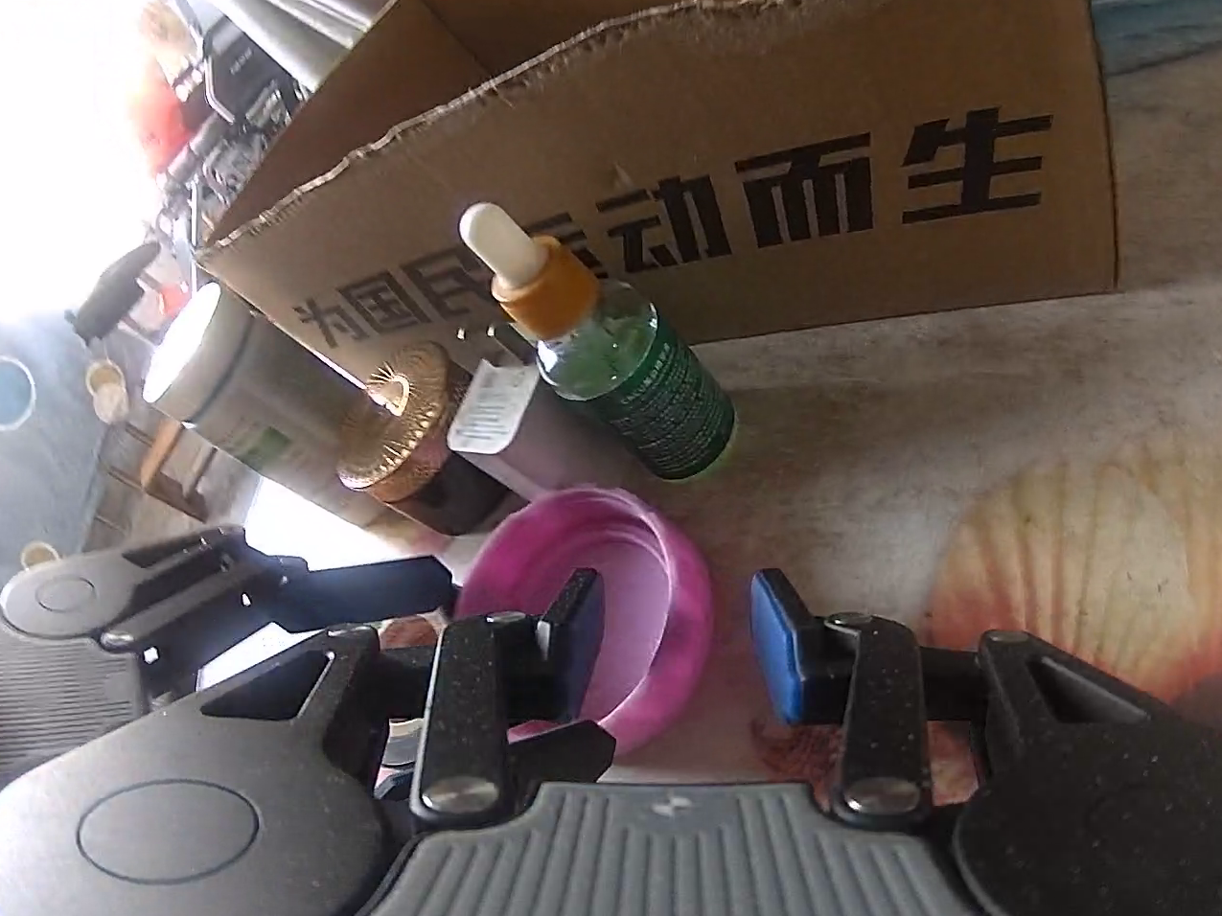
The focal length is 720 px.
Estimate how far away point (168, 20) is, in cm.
172.0
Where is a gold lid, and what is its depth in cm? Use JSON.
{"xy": [409, 397], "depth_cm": 23.1}
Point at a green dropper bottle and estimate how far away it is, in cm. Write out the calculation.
Pixel: (606, 349)
Opposite edges: (550, 385), (631, 289)
Apparent span = √((631 - 550)² + (385 - 289)²) = 126 px
True span ≈ 3.2 cm
Distance = focal length · true span / apparent span = 720 · 3.2 / 126 = 18.3 cm
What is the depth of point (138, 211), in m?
1.785
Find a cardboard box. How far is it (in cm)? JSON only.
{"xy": [793, 80], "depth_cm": 13.4}
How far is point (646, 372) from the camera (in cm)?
17.7
